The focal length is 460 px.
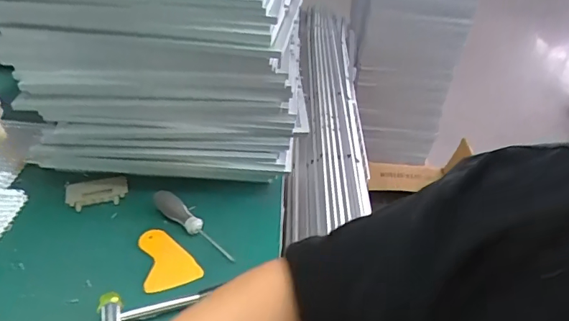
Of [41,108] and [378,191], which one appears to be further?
[378,191]

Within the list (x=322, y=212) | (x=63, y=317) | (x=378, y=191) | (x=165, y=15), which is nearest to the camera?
(x=165, y=15)

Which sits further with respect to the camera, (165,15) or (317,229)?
(317,229)

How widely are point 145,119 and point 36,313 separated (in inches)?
10.23

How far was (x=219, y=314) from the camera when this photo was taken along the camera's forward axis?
1.197ft

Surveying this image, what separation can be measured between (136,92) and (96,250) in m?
0.217

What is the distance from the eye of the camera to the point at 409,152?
67.82 inches

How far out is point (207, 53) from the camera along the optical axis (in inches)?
19.80

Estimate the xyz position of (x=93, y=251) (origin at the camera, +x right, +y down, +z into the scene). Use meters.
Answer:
(-0.252, 0.119, 0.599)

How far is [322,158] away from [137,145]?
45.9cm

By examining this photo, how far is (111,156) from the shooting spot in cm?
61.7

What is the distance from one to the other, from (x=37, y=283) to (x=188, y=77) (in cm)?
31.4

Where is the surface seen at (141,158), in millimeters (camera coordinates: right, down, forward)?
(-193, -2, 618)

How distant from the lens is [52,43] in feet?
1.688

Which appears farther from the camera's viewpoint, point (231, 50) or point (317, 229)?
point (317, 229)

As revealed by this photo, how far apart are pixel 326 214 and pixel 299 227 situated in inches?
2.76

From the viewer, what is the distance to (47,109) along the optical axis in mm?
575

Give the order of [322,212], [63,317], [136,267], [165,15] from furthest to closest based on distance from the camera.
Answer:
[322,212]
[136,267]
[63,317]
[165,15]

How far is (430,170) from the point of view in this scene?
1.257 metres

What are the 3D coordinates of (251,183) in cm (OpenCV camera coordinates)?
(-5.0, 3.4, 69.0)

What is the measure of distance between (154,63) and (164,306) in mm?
279

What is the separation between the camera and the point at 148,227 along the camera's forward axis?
2.053 ft

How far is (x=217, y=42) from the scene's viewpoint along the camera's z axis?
1.605 ft
